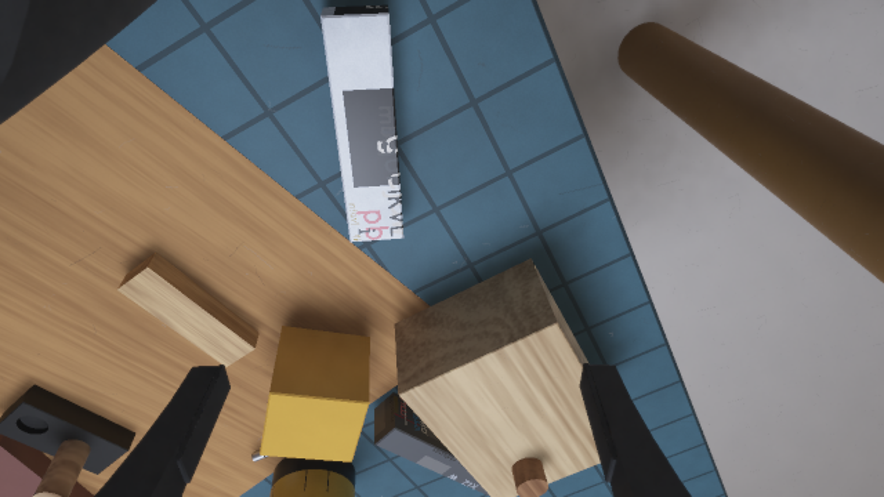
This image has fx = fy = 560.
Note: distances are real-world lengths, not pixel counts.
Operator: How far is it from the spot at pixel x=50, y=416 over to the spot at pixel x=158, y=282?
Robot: 4.8 inches
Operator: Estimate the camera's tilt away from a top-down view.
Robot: 35°
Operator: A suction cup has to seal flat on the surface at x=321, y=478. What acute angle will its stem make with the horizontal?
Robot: 0°
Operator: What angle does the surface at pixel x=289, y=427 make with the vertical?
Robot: 90°
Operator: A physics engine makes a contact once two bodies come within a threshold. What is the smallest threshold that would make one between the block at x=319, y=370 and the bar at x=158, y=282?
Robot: 0.5 inches
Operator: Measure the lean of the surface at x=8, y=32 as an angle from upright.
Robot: 90°
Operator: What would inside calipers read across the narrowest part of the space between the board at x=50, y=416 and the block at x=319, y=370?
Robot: 3.8 inches
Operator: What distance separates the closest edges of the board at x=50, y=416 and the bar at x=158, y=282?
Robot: 3.8 inches
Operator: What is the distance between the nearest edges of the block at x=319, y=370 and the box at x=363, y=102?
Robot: 2.9 inches
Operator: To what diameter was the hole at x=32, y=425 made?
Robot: 0.6 inches
